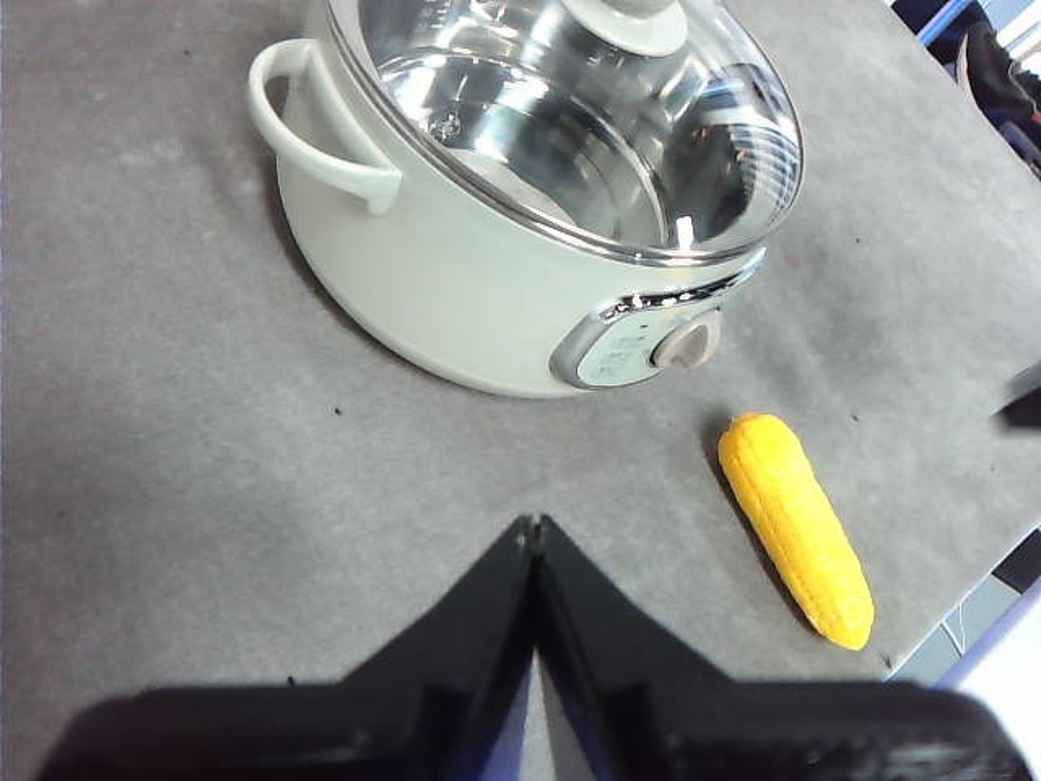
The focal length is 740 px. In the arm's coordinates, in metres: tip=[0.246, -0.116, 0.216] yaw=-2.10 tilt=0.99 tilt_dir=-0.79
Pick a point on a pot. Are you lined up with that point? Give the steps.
Pot: at (474, 277)
Going straight down, the gripper lands at: (344, 731)
Error right in the image ≈ 0.013 m
Error up in the image ≈ 0.154 m
Image right, in the arm's axes = (cos(yaw), sin(yaw)) = (cos(-2.10), sin(-2.10)) = (-0.505, -0.863)
Image up, in the arm's axes = (-sin(yaw), cos(yaw)) = (0.863, -0.505)
Move = error right × image right + error up × image up = 0.013 × (-0.505, -0.863) + 0.154 × (0.863, -0.505) = (0.126, -0.089) m
New position = tip + move = (0.246, -0.116) + (0.126, -0.089) = (0.372, -0.205) m
Length of the move = √(0.126² + (-0.089)²) = 0.154 m
Lined up (within 0.02 m)? 0.154 ≥ 0.02, so no
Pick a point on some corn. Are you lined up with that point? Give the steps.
Corn: at (796, 527)
Going straight down, the gripper lands at: (344, 731)
Error right in the image ≈ 0.221 m
Error up in the image ≈ 0.107 m
Image right, in the arm's axes = (cos(yaw), sin(yaw)) = (cos(-2.10), sin(-2.10)) = (-0.505, -0.863)
Image up, in the arm's axes = (-sin(yaw), cos(yaw)) = (0.863, -0.505)
Move = error right × image right + error up × image up = 0.221 × (-0.505, -0.863) + 0.107 × (0.863, -0.505) = (-0.019, -0.245) m
New position = tip + move = (0.246, -0.116) + (-0.019, -0.245) = (0.227, -0.361) m
Length of the move = √((-0.019)² + (-0.245)²) = 0.246 m
Lined up (within 0.02 m)? 0.246 ≥ 0.02, so no
